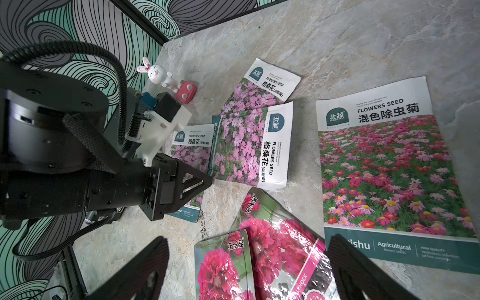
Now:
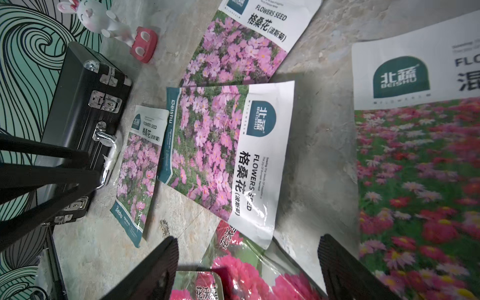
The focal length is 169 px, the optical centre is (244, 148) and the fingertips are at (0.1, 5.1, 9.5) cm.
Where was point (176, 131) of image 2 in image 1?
[218, 141]
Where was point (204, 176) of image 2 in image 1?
[239, 164]
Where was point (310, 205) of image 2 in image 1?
[299, 181]
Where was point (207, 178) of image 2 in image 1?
[242, 164]
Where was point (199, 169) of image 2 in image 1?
[236, 160]
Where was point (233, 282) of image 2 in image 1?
[253, 234]
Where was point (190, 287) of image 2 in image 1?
[223, 245]
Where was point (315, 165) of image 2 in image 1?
[301, 160]
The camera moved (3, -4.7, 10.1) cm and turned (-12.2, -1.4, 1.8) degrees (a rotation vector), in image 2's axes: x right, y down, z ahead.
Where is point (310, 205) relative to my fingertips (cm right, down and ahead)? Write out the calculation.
Match in image 1: (299, 181)
Lens distortion: small
Without the rotation = (299, 181) rotated by (12.2, 1.4, -1.8) degrees = (303, 143)
Parallax in y = 143 - 205 = -62 px
Pixels from centre = 143 - 148 = -5 px
Depth = (focal length * move down - pixels from centre * move ahead) / parallax = (169 * (-4.7) - (-5) * 10.1) / (-62) = (-794.3 - (-50.5)) / (-62) = -743.8 / (-62) = 12.0 cm
Right of the camera ≈ 4.7 cm
Down from the camera ≈ 3.8 cm
Offset = (right, down, depth) - fingertips = (4.7, 3.8, 12.0) - (0.1, 5.1, 9.5) = (4.6, -1.3, 2.5) cm
Between the fingers? no
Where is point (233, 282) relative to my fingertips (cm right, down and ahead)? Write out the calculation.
Match in image 1: (253, 234)
Lens distortion: small
Without the rotation = (253, 234) rotated by (12.2, 1.4, -1.8) degrees = (258, 192)
Parallax in y = 192 - 282 = -90 px
Pixels from centre = 192 - 148 = 44 px
Depth = (focal length * move down - pixels from centre * move ahead) / parallax = (169 * (-4.7) - 44 * 10.1) / (-90) = (-794.3 - 444.4) / (-90) = -1238.7 / (-90) = 13.8 cm
Right of the camera ≈ -0.9 cm
Down from the camera ≈ 10.2 cm
Offset = (right, down, depth) - fingertips = (-0.9, 10.2, 13.8) - (0.1, 5.1, 9.5) = (-1.0, 5.1, 4.3) cm
Between the fingers? no
